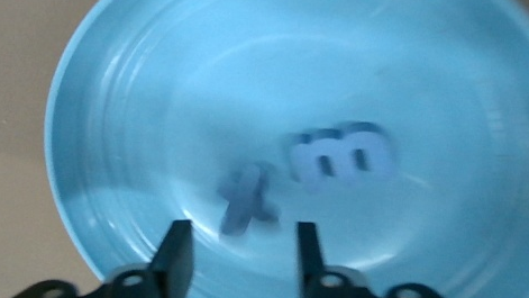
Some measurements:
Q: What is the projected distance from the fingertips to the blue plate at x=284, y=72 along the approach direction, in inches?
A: About 0.4 in.
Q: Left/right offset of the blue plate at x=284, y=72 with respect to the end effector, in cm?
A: Roughly 1.6 cm right for the blue plate at x=284, y=72.
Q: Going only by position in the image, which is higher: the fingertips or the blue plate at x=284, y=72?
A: The blue plate at x=284, y=72 is higher in the image.
